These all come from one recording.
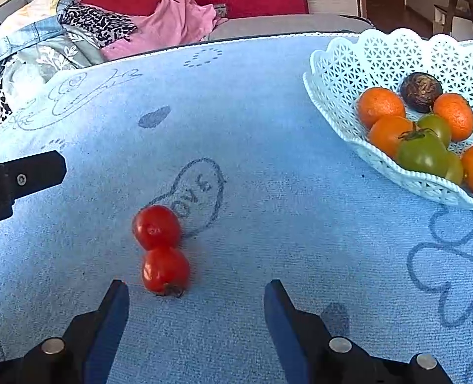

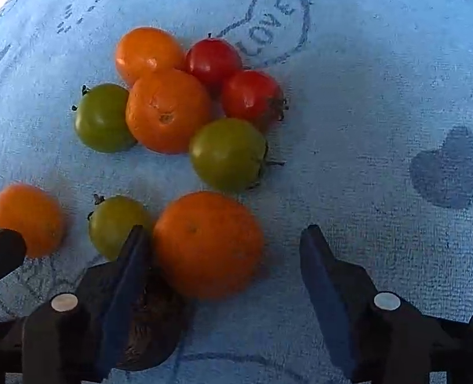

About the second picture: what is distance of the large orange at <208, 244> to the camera Roughly 11.4 cm.
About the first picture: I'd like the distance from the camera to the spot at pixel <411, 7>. Maybe 349.4 cm.
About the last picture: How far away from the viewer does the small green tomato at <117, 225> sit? It's about 13.6 cm away.
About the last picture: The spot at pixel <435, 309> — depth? Approximately 10.7 cm.
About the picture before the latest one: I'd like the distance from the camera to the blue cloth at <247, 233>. Depth: 18.4 cm.
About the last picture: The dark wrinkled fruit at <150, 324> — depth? 11.5 cm from the camera.
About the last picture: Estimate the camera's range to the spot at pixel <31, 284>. The spot at pixel <31, 284> sits about 16.3 cm away.
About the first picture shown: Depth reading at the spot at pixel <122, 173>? That's 24.2 cm.
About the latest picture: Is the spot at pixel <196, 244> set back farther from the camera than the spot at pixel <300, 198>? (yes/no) no
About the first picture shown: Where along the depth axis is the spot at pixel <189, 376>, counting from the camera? Around 12.7 cm.
